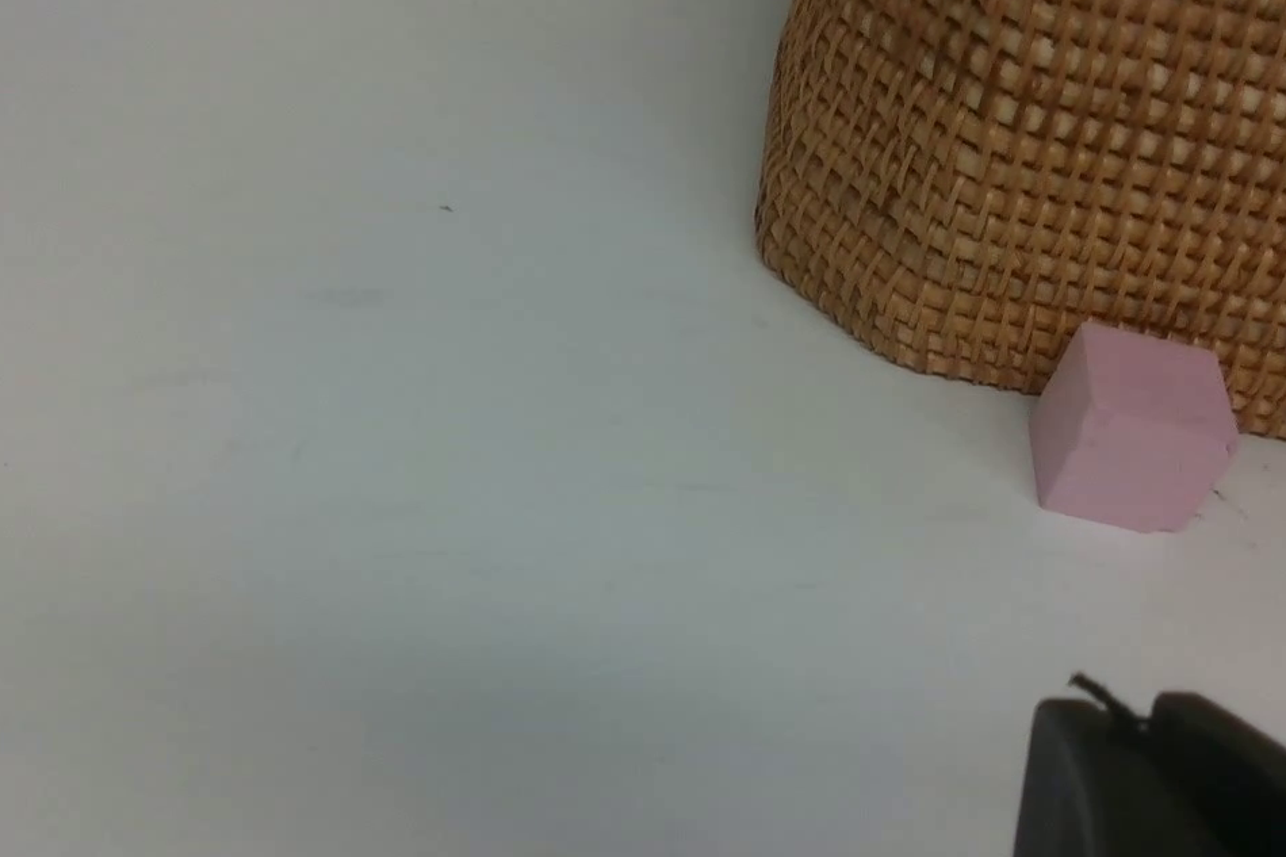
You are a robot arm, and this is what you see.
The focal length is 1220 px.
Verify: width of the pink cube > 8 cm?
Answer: no
